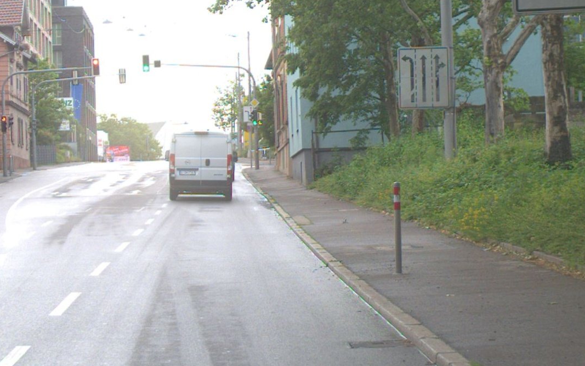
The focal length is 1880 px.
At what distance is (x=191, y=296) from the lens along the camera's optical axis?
66.9 ft

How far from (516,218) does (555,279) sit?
7494mm

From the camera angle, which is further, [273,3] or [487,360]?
[273,3]

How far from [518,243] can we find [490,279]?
5.67 m

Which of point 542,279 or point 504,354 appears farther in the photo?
point 542,279

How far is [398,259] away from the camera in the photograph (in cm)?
2495

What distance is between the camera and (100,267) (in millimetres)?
25702

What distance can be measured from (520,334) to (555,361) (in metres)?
1.87

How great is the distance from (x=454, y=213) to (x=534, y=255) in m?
7.41

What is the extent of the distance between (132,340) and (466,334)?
286 centimetres

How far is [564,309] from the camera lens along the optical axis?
54.9ft

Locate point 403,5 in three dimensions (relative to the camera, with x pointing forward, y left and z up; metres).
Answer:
(53.59, -3.16, 5.00)

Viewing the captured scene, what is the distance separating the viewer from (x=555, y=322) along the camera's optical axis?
619 inches

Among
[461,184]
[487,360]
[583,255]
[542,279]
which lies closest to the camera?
[487,360]

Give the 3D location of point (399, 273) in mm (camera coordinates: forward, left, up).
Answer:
(22484, -1275, -1069)

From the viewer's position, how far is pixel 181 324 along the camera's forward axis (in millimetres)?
16855

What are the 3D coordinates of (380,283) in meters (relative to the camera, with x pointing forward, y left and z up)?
(21.02, -0.98, -1.11)

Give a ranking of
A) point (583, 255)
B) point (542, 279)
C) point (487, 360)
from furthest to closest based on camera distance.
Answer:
point (583, 255) → point (542, 279) → point (487, 360)

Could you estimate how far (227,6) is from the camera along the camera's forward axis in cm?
6341

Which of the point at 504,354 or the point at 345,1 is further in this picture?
the point at 345,1

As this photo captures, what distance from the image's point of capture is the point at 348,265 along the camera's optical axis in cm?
2434

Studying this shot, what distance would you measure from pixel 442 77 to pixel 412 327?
3009cm

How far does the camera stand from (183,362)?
46.6 ft
